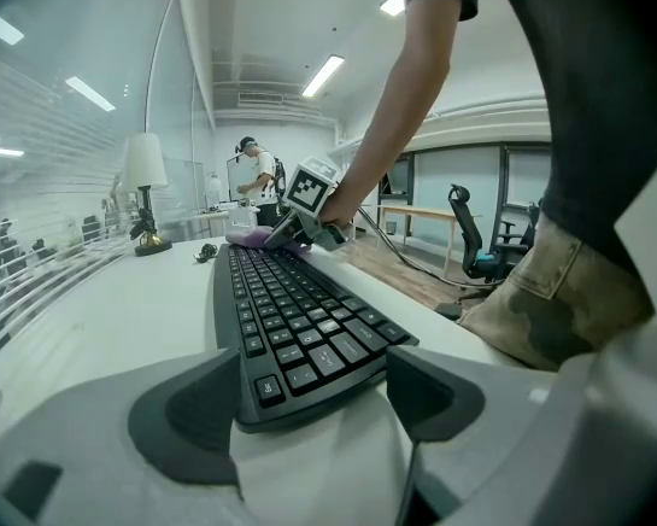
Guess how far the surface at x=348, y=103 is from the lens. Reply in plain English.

In camera coordinates, the surface at x=348, y=103 has a depth of 3.44 m.

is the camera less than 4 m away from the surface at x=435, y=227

yes

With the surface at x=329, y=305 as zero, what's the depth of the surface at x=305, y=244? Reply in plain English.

From the camera, the surface at x=305, y=244 is more distant than the surface at x=329, y=305 by 0.26 m.

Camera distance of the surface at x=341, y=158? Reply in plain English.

The surface at x=341, y=158 sits 4.06 m from the camera.

